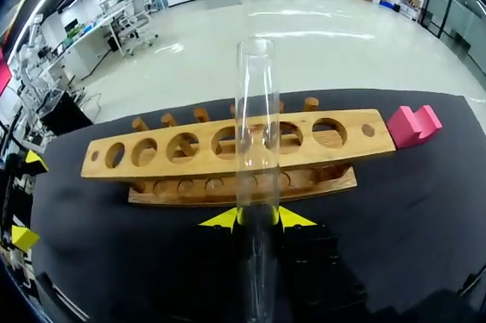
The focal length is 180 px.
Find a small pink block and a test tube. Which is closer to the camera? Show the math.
Small pink block: pixel (411, 127), depth ≈ 16.3 cm
Test tube: pixel (258, 129), depth ≈ 9.1 cm
Compare the depths: 9.1 < 16.3
Answer: test tube
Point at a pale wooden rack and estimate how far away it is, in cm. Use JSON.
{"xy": [173, 165], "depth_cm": 9.6}
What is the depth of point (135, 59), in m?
1.858
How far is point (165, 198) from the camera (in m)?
0.155
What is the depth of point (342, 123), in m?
0.107
